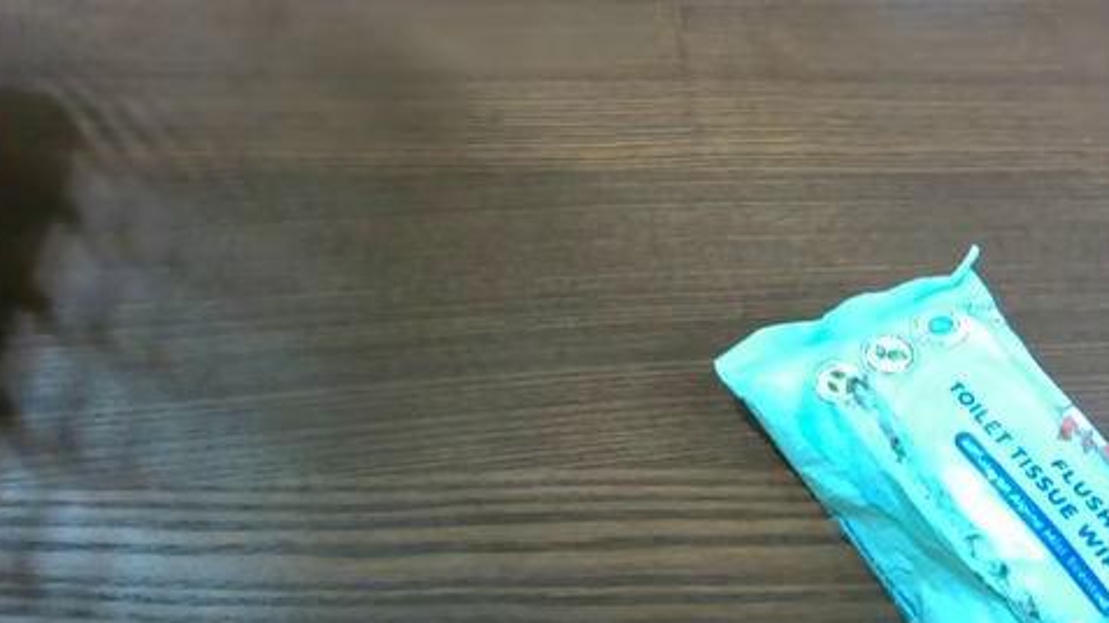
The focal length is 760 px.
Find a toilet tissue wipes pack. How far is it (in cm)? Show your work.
Position in the image: (989, 487)
Edges: (875, 572), (1089, 420)
Size in the image = sqrt((1089 - 875)**2 + (572 - 420)**2) = 262 px
Actual size ~ 6.4 cm
Distance from the camera = focal length * actual size / size in the image = 760 * 6.4 / 262 = 18.6 cm
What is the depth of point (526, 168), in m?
0.272
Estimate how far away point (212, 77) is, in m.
0.286
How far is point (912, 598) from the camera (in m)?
0.193
